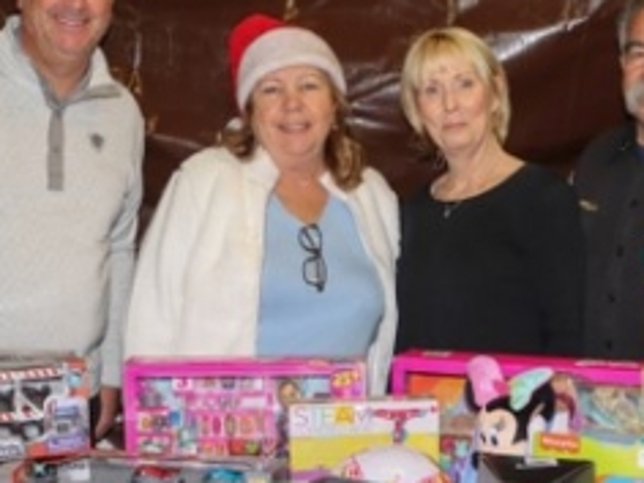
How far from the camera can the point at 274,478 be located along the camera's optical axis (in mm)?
2847

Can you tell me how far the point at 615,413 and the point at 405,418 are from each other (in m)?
0.41

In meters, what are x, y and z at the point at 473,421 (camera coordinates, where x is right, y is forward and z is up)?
(0.30, 2.93, -0.36)

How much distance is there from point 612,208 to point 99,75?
1347mm

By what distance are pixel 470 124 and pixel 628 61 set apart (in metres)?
0.43

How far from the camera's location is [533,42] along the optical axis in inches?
164

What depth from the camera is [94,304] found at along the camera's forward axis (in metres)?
3.73

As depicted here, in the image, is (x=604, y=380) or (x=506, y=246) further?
(x=506, y=246)

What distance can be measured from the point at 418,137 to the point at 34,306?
1.10 m

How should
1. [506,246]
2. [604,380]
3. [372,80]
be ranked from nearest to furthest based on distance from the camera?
[604,380] < [506,246] < [372,80]

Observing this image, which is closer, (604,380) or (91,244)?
(604,380)

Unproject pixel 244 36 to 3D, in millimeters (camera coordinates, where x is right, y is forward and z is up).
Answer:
(-197, 3767, 522)

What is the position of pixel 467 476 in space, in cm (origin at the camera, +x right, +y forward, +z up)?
(28, 281, -45)

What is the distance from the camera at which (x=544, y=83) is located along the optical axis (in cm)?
420

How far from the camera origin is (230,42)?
13.2 ft

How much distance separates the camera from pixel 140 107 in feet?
13.9

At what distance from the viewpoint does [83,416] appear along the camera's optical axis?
2949 millimetres

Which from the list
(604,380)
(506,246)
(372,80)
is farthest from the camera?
(372,80)

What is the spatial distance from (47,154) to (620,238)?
143 centimetres

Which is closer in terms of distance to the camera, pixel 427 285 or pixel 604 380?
pixel 604 380

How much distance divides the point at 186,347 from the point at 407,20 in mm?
1256

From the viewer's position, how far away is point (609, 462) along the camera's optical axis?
261cm

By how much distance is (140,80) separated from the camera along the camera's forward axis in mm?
4248
